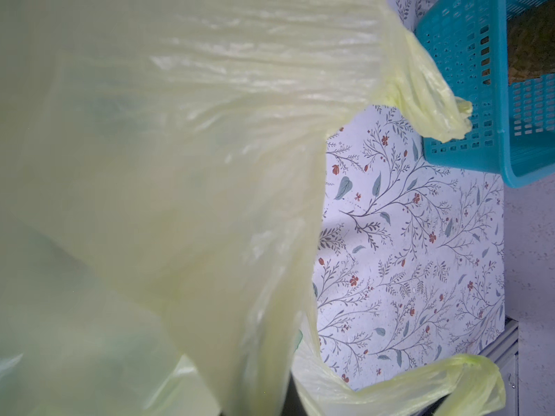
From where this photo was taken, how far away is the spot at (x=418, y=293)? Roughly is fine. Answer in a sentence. The spot at (x=418, y=293) sits 0.38 m from the camera.
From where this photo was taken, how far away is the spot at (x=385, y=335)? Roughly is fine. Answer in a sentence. The spot at (x=385, y=335) sits 0.35 m from the camera.
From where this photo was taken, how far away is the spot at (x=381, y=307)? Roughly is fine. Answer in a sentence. The spot at (x=381, y=307) sits 0.34 m from the camera.
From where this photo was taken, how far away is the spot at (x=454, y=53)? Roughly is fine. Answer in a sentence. The spot at (x=454, y=53) sits 0.30 m from the camera.
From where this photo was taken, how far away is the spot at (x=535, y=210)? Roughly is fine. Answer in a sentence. The spot at (x=535, y=210) sits 0.53 m from the camera.
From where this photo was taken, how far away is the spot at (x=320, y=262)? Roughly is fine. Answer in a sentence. The spot at (x=320, y=262) sits 0.28 m from the camera.
